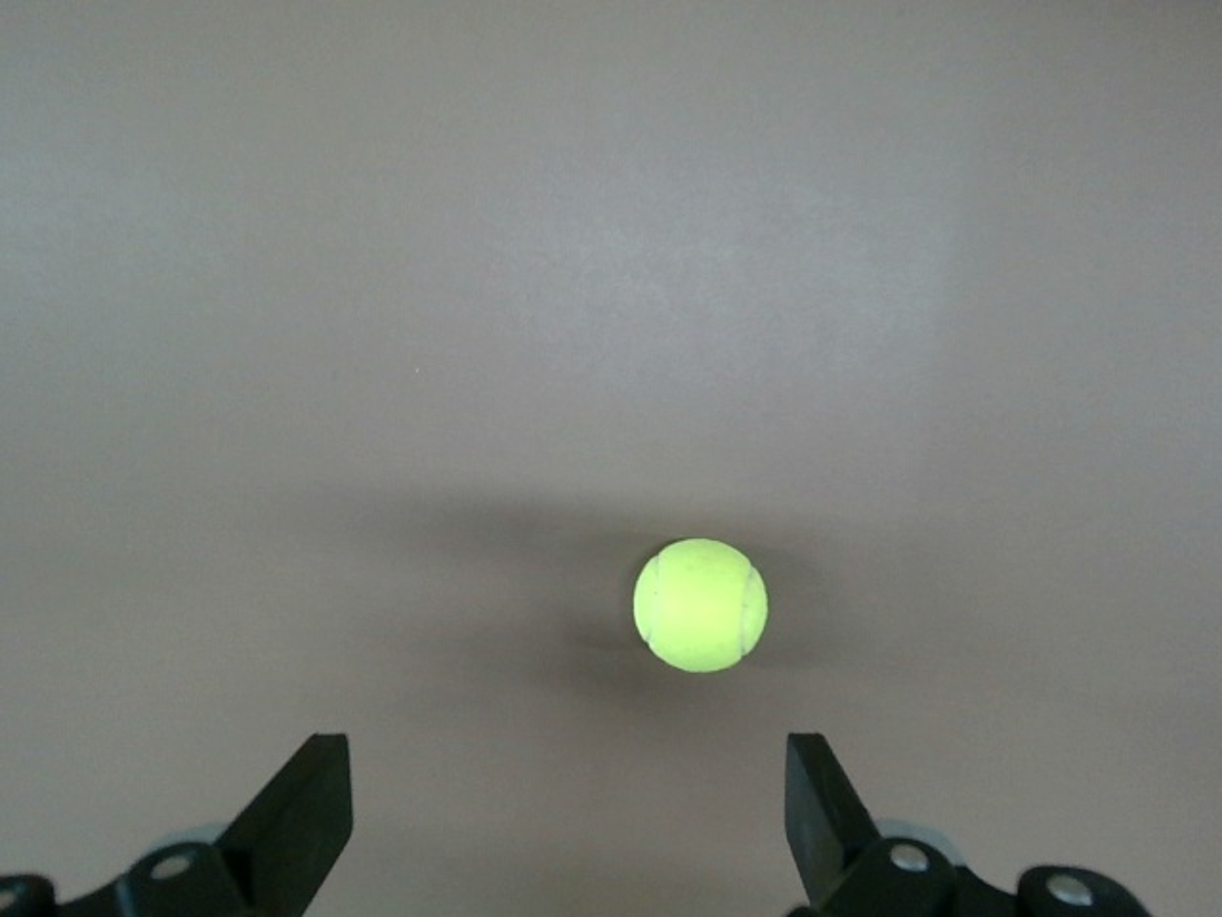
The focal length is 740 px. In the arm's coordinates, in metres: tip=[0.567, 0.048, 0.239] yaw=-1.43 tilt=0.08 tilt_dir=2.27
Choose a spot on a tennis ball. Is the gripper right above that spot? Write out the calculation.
Tennis ball: at (697, 600)
Where the gripper would land: (627, 524)
Offset right in the image ≈ 0.036 m
Offset up in the image ≈ -0.026 m
Image right, in the arm's axes = (cos(yaw), sin(yaw)) = (cos(-1.43), sin(-1.43)) = (0.140, -0.990)
Image up, in the arm's axes = (-sin(yaw), cos(yaw)) = (0.990, 0.140)
Move = offset right * image right + offset up * image up = 0.036 * (0.140, -0.990) + (-0.026) * (0.990, 0.140) = (-0.021, -0.039) m
Goal = tip + move = (0.567, 0.048) + (-0.021, -0.039) = (0.546, 0.009) m
Length of the move = sqrt((-0.021)^2 + (-0.039)^2) = 0.044 m
Lined up (within 0.02 m)? 0.044 >= 0.02, so no
